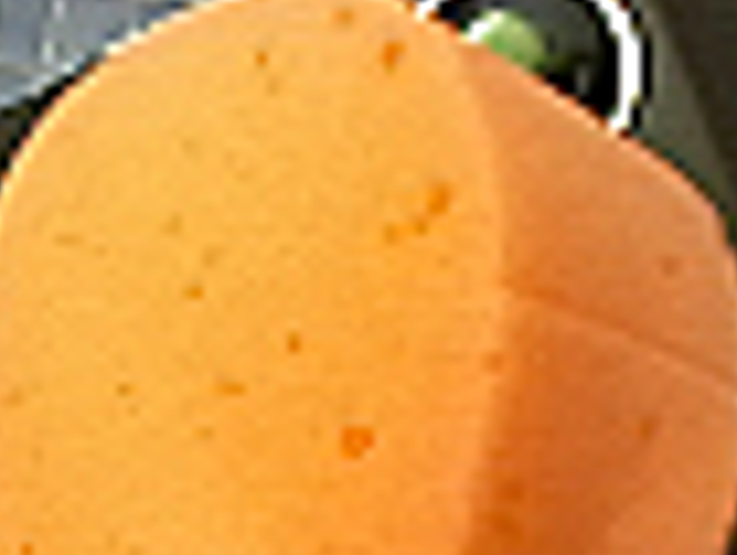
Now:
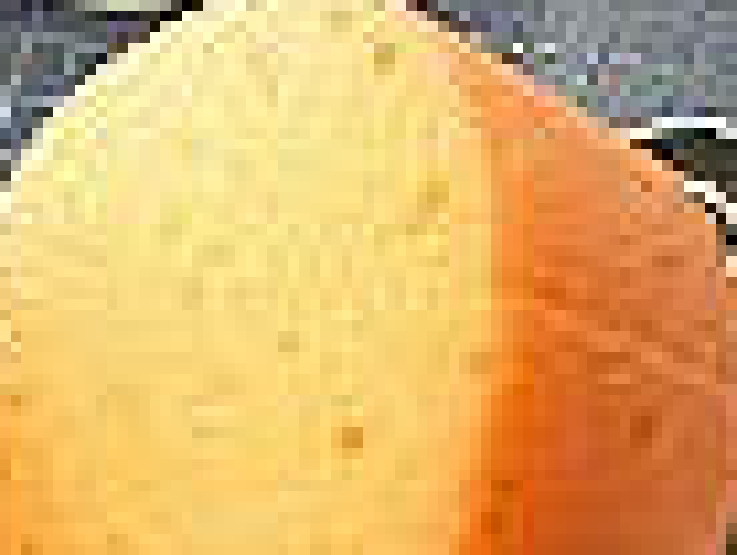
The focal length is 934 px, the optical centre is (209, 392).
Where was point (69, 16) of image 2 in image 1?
out of view
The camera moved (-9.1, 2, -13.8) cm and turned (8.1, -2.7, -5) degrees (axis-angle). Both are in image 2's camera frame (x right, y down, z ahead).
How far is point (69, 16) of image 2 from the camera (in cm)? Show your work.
Match in image 1: out of view, so can't triangulate
Estimated depth ~ 79.9 cm
